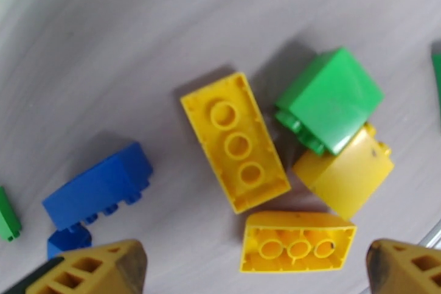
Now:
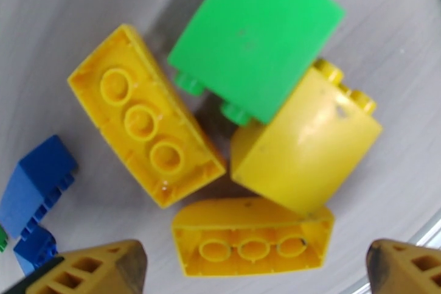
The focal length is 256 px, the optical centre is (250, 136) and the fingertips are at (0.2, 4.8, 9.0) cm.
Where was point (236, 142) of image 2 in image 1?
[302, 168]
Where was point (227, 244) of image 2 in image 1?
[282, 244]
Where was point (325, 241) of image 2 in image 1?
[347, 246]
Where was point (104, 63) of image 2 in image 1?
[218, 96]
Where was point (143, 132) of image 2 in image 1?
[237, 153]
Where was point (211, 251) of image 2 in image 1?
[266, 249]
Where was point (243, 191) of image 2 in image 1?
[291, 207]
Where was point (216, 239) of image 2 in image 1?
[275, 239]
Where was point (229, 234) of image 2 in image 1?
[285, 236]
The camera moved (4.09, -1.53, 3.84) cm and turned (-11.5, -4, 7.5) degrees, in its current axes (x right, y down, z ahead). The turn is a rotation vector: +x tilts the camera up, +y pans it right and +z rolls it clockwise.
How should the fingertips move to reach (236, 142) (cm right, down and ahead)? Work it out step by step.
In image 1: (302, 168)
Lens distortion: small
Without the rotation = (302, 168) rotated by (11.5, 4, -7.5) degrees = (321, 108)
Parallax in x = 321 - 236 = 85 px
Pixels from centre = 321 - 250 = 71 px
Depth = (focal length · move right - pixels from centre · move ahead) / parallax = (256 · 4.09 - 71 · 3.84) / 85 = (1047.04 - 272.64) / 85 = 774.4 / 85 = 9.1 cm
Right of the camera = (x - centre x) · depth / focal length = (236 - 250) · 9.1 / 256 = -0.5 cm
Down from the camera = (y - centre y) · depth / focal length = (142 - 136) · 9.1 / 256 = 0.2 cm
Offset = (right, down, depth) - fingertips = (-0.5, 0.2, 9.1) - (0.2, 4.8, 9.0) = (-0.7, -4.6, 0.1) cm
Between the fingers? no
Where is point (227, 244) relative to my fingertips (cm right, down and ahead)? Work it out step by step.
In image 1: (282, 244)
Lens distortion: too large to triangulate
Depth by eye ≈ 9.4 cm
Right of the camera ≈ -0.9 cm
Down from the camera ≈ 4.3 cm
Offset = (right, down, depth) - fingertips = (-0.9, 4.3, 9.4) - (0.2, 4.8, 9.0) = (-1.1, -0.5, 0.4) cm
Between the fingers? maybe
